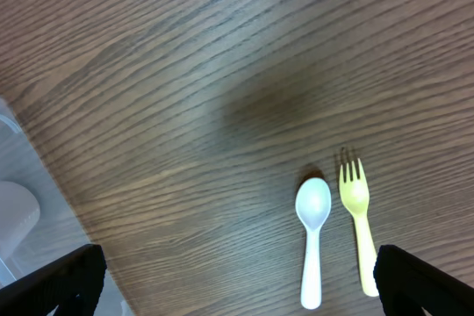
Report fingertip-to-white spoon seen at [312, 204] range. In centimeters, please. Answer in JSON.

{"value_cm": 18.2}

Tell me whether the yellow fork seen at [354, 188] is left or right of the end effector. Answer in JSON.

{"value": "right"}

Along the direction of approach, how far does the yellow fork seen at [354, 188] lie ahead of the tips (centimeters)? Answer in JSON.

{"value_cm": 15.1}

